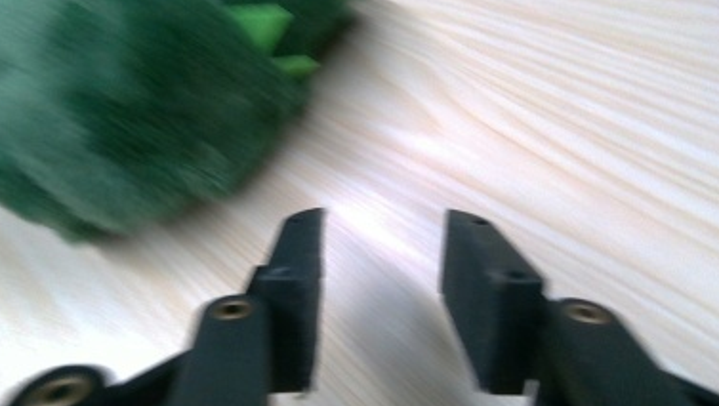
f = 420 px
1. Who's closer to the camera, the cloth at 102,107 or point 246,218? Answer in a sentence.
Pretty sure it's the cloth at 102,107.
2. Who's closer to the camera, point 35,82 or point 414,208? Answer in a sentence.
Pretty sure it's point 35,82.
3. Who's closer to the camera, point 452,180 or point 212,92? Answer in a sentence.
Pretty sure it's point 212,92.
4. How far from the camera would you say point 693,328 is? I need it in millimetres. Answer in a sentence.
The depth is 116 millimetres.
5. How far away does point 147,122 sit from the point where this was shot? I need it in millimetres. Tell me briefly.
116 millimetres from the camera.
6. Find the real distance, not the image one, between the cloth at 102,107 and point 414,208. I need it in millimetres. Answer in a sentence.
The distance is about 98 millimetres.
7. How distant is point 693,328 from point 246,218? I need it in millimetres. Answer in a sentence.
It comes to 136 millimetres.
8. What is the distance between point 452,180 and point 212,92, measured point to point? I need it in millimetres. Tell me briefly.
roughly 84 millimetres
